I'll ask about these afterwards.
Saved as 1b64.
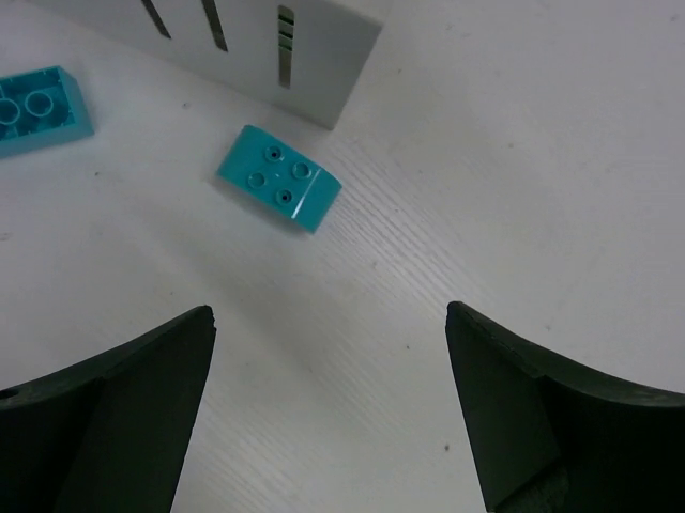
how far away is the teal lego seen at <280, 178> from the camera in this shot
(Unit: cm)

21.5cm

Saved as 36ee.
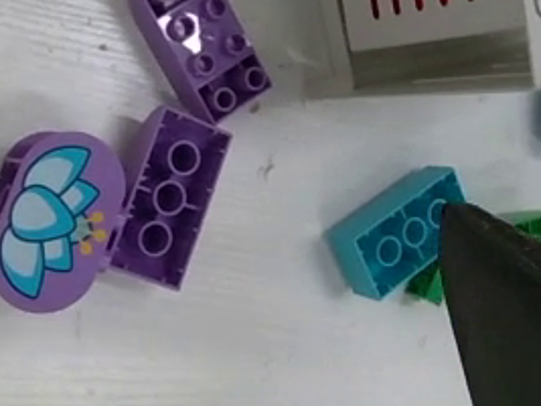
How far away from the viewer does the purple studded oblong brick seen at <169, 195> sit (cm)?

30.5cm

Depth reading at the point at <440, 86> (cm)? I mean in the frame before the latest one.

26.8cm

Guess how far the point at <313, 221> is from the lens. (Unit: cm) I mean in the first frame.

22.7cm

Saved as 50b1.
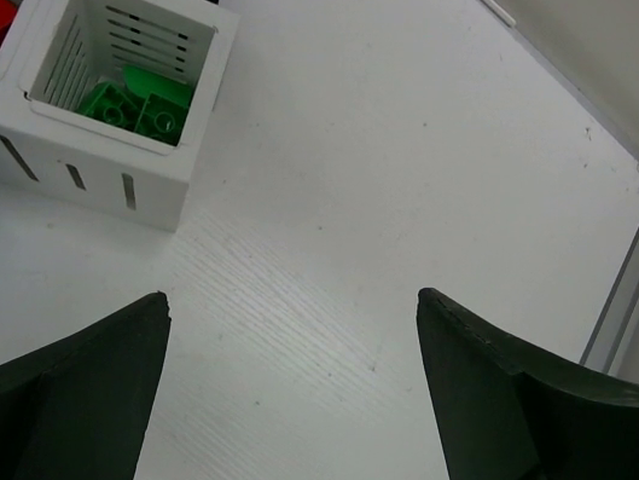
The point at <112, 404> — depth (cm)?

10.7cm

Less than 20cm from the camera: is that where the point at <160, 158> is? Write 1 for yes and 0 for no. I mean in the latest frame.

0

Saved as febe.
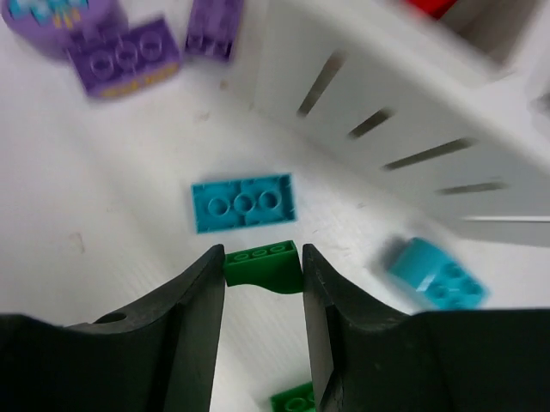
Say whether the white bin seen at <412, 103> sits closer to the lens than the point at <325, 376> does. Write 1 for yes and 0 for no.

0

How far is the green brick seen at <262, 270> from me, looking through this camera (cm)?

13.5cm

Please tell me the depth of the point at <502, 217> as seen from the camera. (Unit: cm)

18.4cm

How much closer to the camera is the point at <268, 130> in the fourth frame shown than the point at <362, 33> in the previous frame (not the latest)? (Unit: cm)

21.9cm

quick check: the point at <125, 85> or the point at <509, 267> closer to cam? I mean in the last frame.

The point at <125, 85>

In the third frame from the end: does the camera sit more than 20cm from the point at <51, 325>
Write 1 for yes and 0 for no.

1

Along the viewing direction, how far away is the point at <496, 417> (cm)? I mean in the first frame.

10.1cm

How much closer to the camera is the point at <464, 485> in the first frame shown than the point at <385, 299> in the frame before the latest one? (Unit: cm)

13.3cm

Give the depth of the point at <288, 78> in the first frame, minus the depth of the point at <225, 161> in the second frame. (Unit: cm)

-13.1cm

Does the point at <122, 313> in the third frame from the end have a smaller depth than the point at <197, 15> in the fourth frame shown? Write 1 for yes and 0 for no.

0

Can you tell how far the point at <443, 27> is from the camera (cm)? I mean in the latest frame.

20.2cm

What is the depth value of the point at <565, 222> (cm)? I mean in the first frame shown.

28.4cm

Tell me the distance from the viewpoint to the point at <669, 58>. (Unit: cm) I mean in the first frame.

29.2cm

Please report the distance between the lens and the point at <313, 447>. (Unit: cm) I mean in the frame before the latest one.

36.5cm

